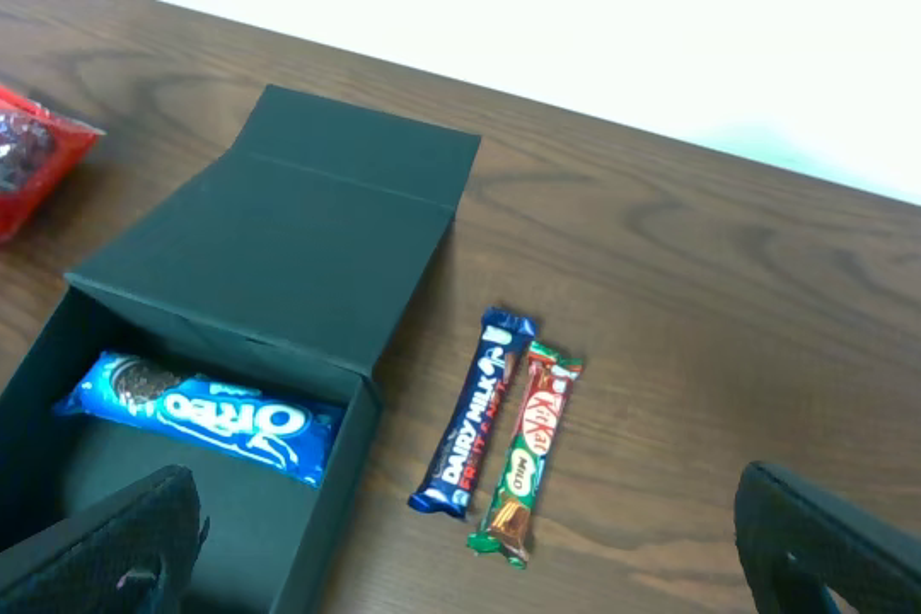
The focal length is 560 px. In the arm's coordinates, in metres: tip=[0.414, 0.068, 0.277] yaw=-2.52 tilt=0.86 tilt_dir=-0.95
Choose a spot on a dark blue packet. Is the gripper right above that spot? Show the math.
Dark blue packet: at (442, 495)
Spot straight below the gripper: (459, 544)
Gap right in the picture ≈ -0.010 m
Gap up in the picture ≈ 0.028 m
Picture right, in the arm's axes = (cos(yaw), sin(yaw)) = (cos(-2.52), sin(-2.52)) = (-0.813, -0.582)
Picture up, in the arm's axes = (-sin(yaw), cos(yaw)) = (0.582, -0.813)
Move = gap right × picture right + gap up × picture up = -0.010 × (-0.813, -0.582) + 0.028 × (0.582, -0.813) = (0.024, -0.017) m
New position = tip + move = (0.414, 0.068) + (0.024, -0.017) = (0.438, 0.051) m
Distance to move = √(0.024² + (-0.017)²) = 0.029 m
Lined up (within 0.02 m)? 0.029 ≥ 0.02, so no
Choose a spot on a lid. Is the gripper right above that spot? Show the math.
Lid: at (283, 248)
Spot straight below the gripper: (459, 544)
Gap right in the picture ≈ -0.122 m
Gap up in the picture ≈ 0.186 m
Picture right, in the arm's axes = (cos(yaw), sin(yaw)) = (cos(-2.52), sin(-2.52)) = (-0.813, -0.582)
Picture up, in the arm's axes = (-sin(yaw), cos(yaw)) = (0.582, -0.813)
Move = gap right × picture right + gap up × picture up = -0.122 × (-0.813, -0.582) + 0.186 × (0.582, -0.813) = (0.207, -0.080) m
New position = tip + move = (0.414, 0.068) + (0.207, -0.080) = (0.621, -0.012) m
Distance to move = √(0.207² + (-0.080)²) = 0.222 m
Lined up (within 0.02 m)? 0.222 ≥ 0.02, so no
